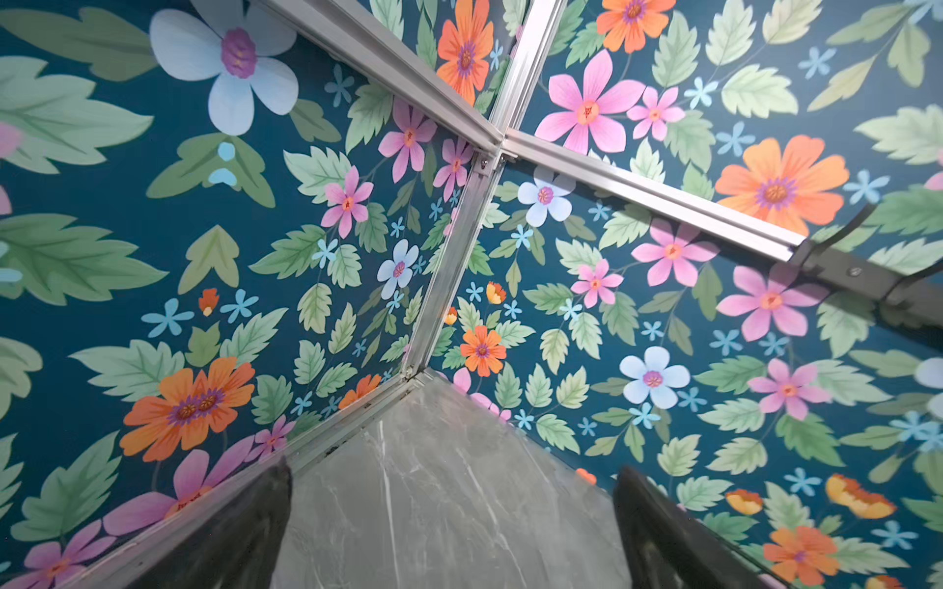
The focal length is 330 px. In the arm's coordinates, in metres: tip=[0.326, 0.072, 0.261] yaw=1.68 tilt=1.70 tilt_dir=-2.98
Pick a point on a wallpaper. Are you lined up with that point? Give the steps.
Wallpaper: pixel (227, 193)
Going straight down, the gripper lands: below the image
Gap right in the image ≈ -0.174 m
Gap up in the image ≈ 0.179 m
Image right, in the arm's axes = (cos(yaw), sin(yaw)) = (cos(1.68), sin(1.68)) = (-0.109, 0.994)
Image up, in the arm's axes = (-sin(yaw), cos(yaw)) = (-0.994, -0.109)
Move = gap right · image right + gap up · image up = -0.174 · (-0.109, 0.994) + 0.179 · (-0.994, -0.109) = (-0.159, -0.192) m
Goal = tip + move = (0.326, 0.072) + (-0.159, -0.192) = (0.167, -0.120) m
Length of the move = √((-0.159)² + (-0.192)²) = 0.249 m
Lined up (within 0.02 m)? 0.249 ≥ 0.02, so no
